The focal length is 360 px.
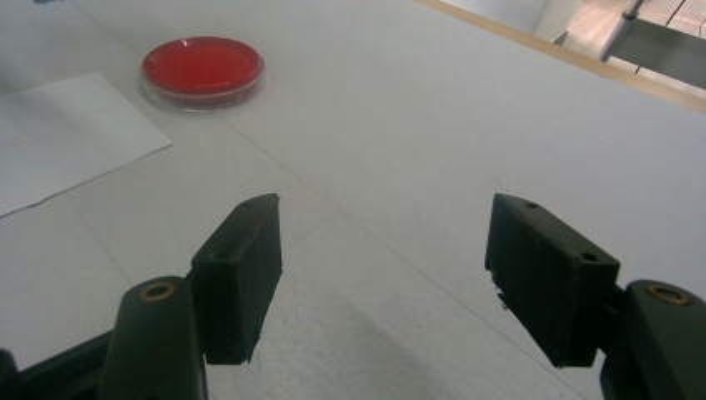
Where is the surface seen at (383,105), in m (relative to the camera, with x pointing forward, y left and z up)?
(0.256, -0.022, 0.066)

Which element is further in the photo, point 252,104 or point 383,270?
point 252,104

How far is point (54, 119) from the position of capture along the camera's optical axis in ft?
0.69

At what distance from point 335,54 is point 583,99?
207mm

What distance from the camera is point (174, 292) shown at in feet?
0.21

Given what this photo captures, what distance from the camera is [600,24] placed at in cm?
232.7

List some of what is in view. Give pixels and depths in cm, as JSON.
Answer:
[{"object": "red dish", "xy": [202, 67], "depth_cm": 24.3}, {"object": "paper", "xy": [65, 134], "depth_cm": 20.2}]

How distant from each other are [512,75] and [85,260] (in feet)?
1.06

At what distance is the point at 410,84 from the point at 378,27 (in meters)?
0.11

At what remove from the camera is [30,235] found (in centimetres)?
15.6

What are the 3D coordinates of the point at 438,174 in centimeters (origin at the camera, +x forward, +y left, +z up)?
(21.1, -5.0, 1.5)

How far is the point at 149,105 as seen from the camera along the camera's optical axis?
22.8 cm

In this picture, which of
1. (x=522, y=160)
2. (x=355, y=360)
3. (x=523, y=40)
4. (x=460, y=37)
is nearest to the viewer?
(x=355, y=360)

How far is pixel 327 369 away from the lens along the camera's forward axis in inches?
5.14

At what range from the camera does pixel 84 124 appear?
0.21m

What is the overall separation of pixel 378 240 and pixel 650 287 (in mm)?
117

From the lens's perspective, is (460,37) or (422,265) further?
(460,37)

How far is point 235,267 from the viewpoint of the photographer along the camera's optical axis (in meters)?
0.07
